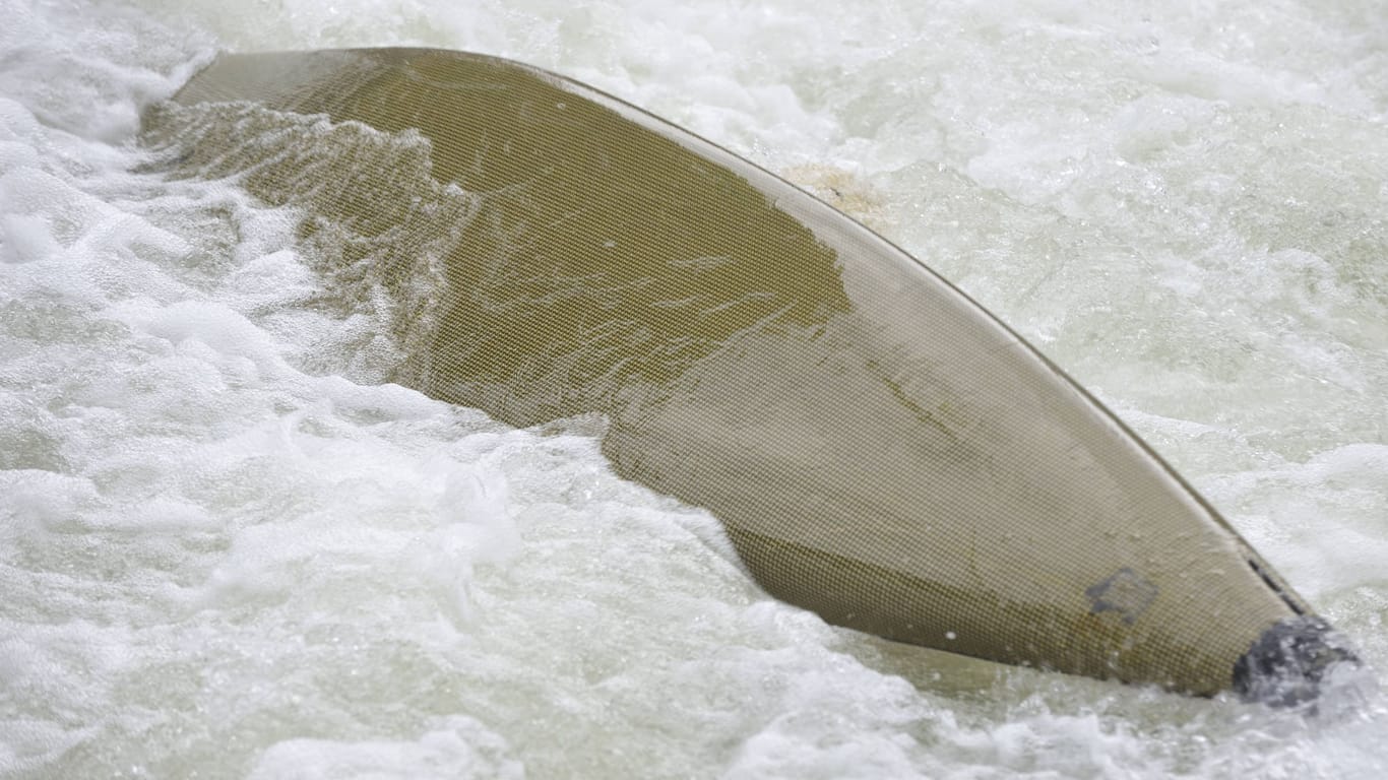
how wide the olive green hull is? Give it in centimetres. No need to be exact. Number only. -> 62
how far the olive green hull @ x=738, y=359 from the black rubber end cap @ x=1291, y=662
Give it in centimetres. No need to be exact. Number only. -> 120
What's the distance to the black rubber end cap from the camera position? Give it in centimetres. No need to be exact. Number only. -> 358
